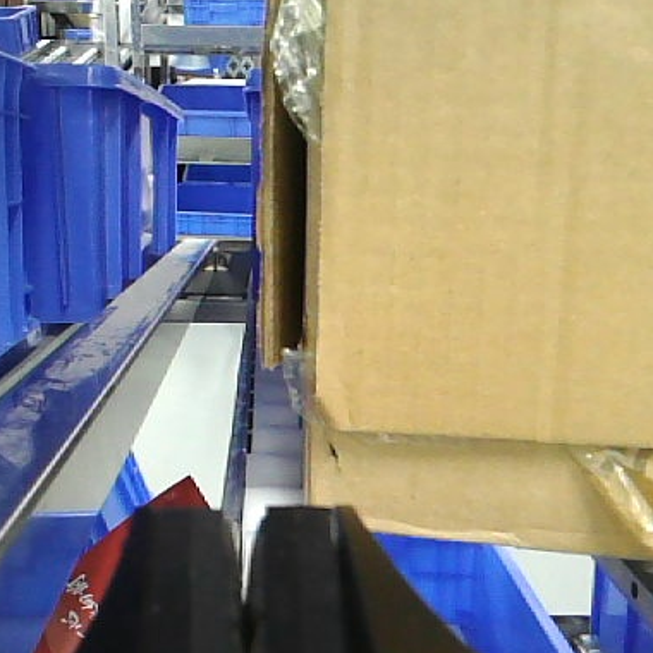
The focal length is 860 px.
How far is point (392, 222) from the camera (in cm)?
25.0
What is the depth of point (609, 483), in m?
0.266
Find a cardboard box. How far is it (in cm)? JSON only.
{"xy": [535, 229], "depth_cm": 24.7}
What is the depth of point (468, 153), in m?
0.244
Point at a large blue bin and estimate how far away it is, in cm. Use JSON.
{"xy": [83, 110], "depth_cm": 55.6}
